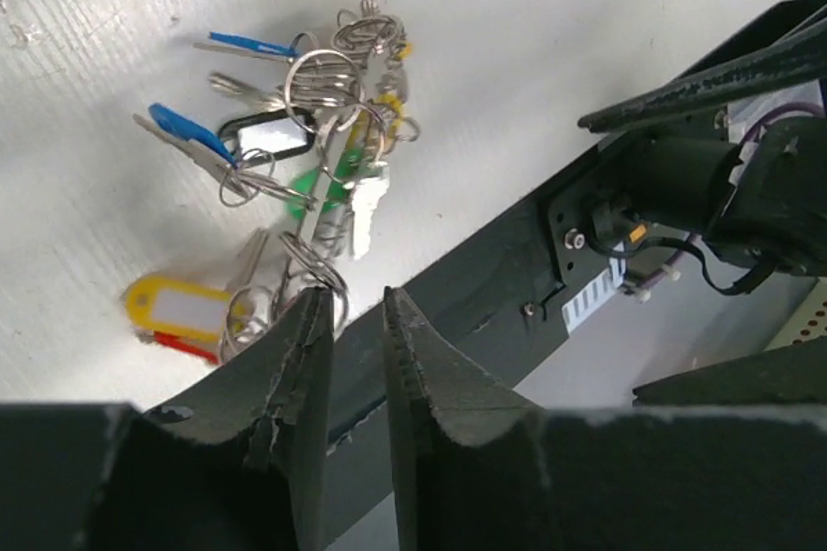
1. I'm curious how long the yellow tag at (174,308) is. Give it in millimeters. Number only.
43
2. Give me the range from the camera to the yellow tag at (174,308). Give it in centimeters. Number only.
26.0
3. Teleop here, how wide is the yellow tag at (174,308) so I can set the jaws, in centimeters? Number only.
2.3
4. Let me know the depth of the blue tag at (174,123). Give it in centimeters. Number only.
24.4
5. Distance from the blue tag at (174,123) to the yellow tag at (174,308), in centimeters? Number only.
7.9
